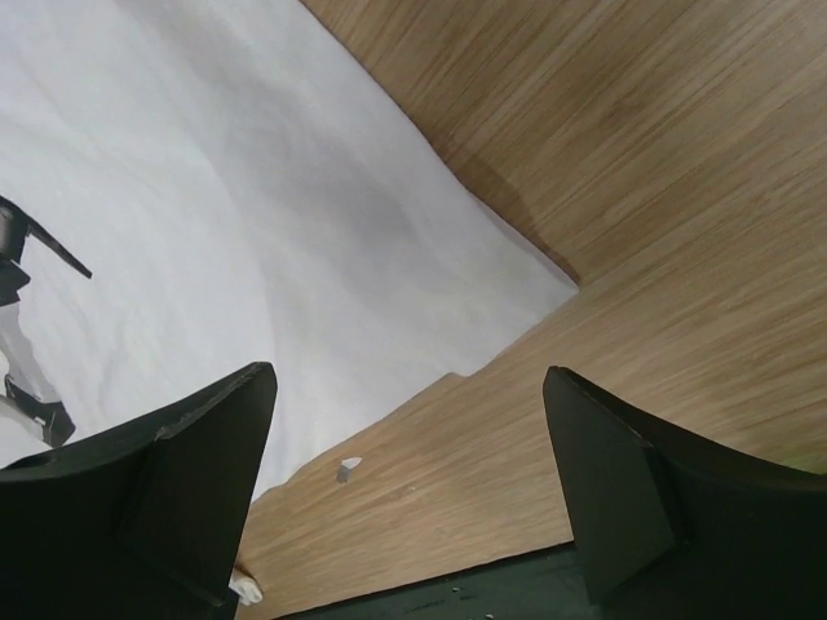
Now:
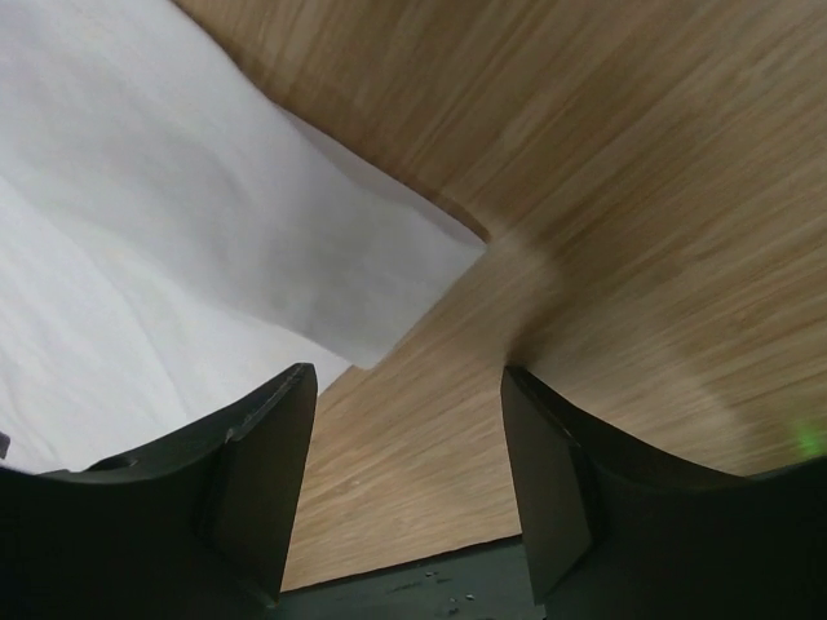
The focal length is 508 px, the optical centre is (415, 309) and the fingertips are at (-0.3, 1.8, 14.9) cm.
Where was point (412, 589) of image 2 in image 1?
[434, 607]
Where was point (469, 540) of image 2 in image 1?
[503, 552]
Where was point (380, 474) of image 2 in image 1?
[437, 481]
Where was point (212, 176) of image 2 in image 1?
[392, 215]
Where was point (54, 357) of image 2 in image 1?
[169, 351]
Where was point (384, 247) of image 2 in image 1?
[502, 281]
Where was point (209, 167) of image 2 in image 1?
[392, 208]
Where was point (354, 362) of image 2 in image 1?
[454, 370]
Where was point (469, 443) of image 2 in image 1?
[527, 452]
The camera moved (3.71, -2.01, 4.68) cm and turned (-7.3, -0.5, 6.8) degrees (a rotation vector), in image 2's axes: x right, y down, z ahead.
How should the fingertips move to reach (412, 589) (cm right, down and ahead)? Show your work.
Same point in image 1: (434, 607)
Lens distortion: small
Corrected for the turn = (434, 607) rotated by (7.3, 0.5, -6.8) degrees = (466, 522)
Shift in y = 522 − 589 = -67 px
Pixels from centre = 522 − 309 = 213 px
Depth = (focal length × move down − pixels from centre × move ahead) ÷ shift = (508 × (-2.01) − 213 × 4.68) ÷ (-67) = (-1021.08 − 996.84) ÷ (-67) = -2017.92 ÷ (-67) = 30.1 cm
Right of the camera ≈ -0.2 cm
Down from the camera ≈ 16.8 cm
Offset = (right, down, depth) − fingertips = (-0.2, 16.8, 30.1) − (-0.3, 1.8, 14.9) = (0.1, 15.0, 15.2) cm
Between the fingers? no
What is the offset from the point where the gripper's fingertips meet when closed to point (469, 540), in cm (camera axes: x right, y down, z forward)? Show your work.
Same point in image 1: (503, 552)
Lens distortion: small
Corrected for the turn = (503, 552) rotated by (7.3, 0.5, -6.8) degrees = (526, 466)
Shift in y = 466 − 540 = -74 px
Pixels from centre = 466 − 309 = 157 px
Depth = (focal length × move down − pixels from centre × move ahead) ÷ shift = (508 × (-2.01) − 157 × 4.68) ÷ (-74) = (-1021.08 − 734.76) ÷ (-74) = -1755.84 ÷ (-74) = 23.7 cm
Right of the camera = (x − centre x) × depth ÷ focal length = (469 − 415) × 23.7 ÷ 508 = 2.5 cm
Down from the camera = (y − centre y) × depth ÷ focal length = (540 − 309) × 23.7 ÷ 508 = 10.8 cm
Offset = (right, down, depth) − fingertips = (2.5, 10.8, 23.7) − (-0.3, 1.8, 14.9) = (2.8, 9.0, 8.8) cm
Between the fingers? no
